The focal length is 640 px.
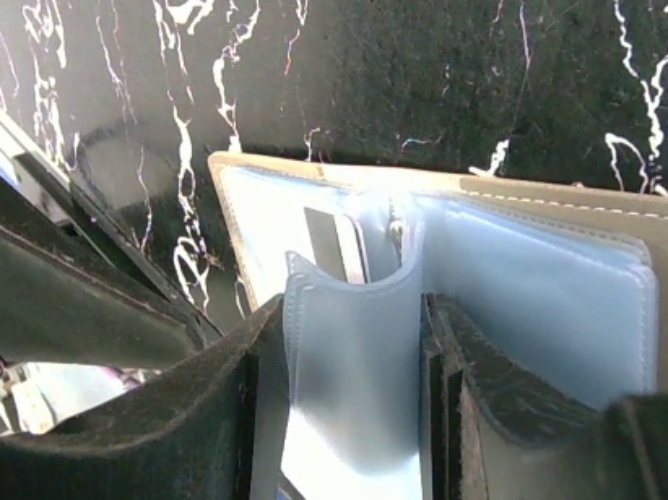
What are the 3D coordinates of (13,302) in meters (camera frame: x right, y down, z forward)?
(-0.082, 0.014, 0.172)

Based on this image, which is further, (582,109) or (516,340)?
(516,340)

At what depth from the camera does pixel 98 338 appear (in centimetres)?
17.0

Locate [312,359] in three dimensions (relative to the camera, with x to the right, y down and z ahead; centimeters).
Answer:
(-0.4, 2.3, 13.4)

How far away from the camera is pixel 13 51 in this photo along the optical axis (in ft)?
1.133

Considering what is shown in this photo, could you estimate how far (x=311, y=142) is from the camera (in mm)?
170

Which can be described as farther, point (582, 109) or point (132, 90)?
point (132, 90)

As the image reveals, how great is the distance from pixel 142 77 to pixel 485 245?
0.530ft

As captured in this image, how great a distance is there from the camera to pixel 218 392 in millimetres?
87

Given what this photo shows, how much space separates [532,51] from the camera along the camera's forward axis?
4.29 inches

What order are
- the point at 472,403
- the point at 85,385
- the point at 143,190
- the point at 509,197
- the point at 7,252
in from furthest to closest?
the point at 85,385 > the point at 143,190 > the point at 7,252 > the point at 509,197 > the point at 472,403

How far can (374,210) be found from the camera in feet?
0.481

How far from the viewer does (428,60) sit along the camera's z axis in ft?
0.421

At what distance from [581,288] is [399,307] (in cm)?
3.6

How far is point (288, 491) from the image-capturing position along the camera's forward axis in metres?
0.283

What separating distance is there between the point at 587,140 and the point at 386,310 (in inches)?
1.99

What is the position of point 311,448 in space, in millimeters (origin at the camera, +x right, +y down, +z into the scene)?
(-5, 46, 149)

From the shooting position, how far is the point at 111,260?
0.337 m

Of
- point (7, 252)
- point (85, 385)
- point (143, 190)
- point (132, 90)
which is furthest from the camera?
point (85, 385)

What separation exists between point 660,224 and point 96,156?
0.874 ft

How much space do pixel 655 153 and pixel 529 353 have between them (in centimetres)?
4.7

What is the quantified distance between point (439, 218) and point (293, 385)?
1.87 inches

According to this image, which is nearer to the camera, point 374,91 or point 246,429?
point 246,429
